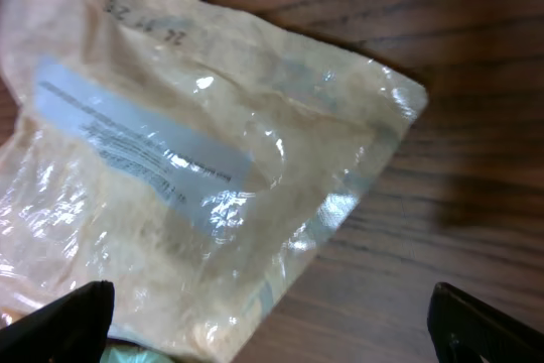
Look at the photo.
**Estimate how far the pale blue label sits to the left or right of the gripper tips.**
Left 3.0 cm.

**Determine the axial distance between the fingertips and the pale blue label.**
Around 4.7 cm.

